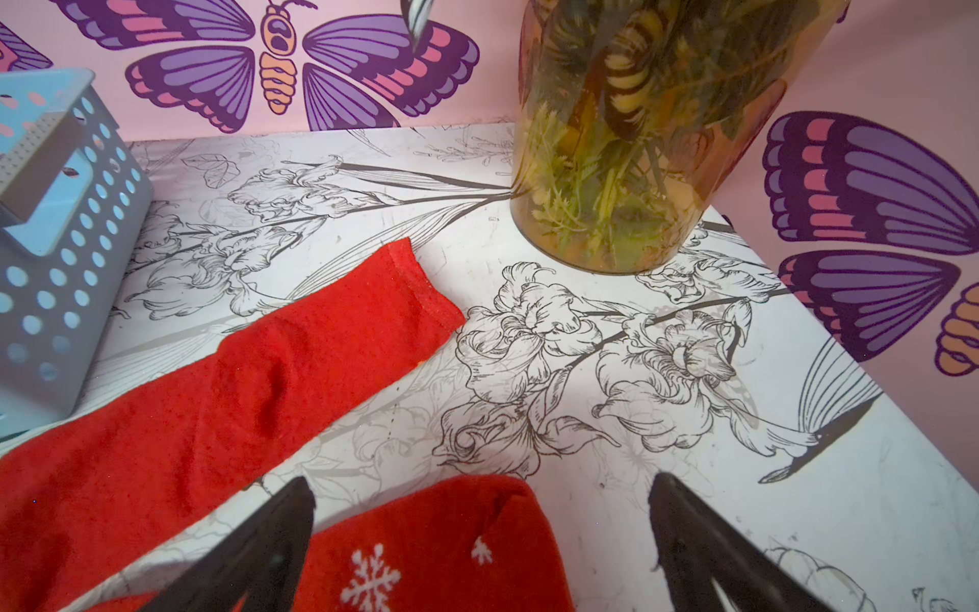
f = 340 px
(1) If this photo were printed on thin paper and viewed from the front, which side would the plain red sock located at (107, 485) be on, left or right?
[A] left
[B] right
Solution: A
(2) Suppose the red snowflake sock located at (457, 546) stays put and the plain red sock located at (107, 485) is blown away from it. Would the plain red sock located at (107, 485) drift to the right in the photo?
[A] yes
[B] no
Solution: B
